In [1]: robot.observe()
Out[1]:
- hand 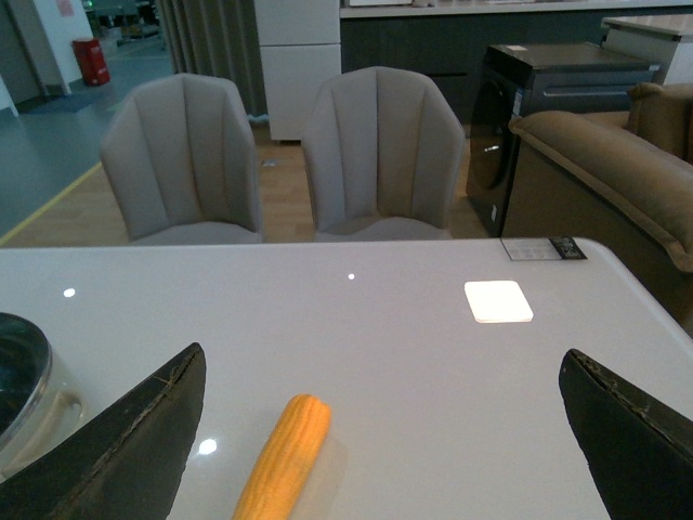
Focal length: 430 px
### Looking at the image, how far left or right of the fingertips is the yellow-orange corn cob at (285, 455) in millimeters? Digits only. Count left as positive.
65

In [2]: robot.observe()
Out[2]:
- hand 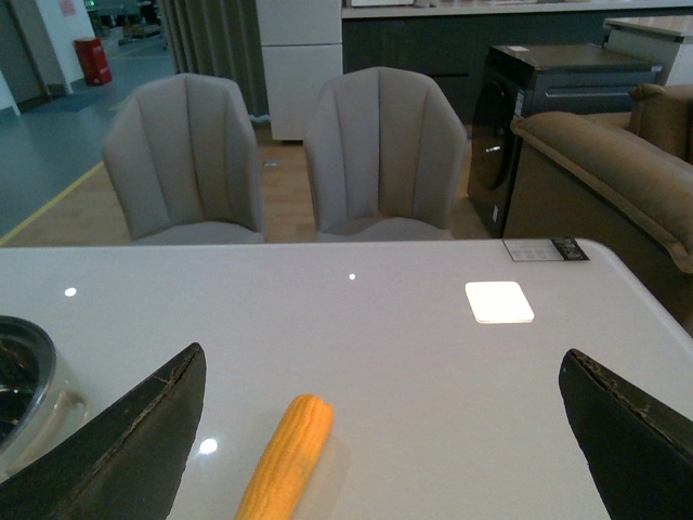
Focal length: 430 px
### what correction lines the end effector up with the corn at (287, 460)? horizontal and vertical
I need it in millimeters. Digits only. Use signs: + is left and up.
[62, -278]

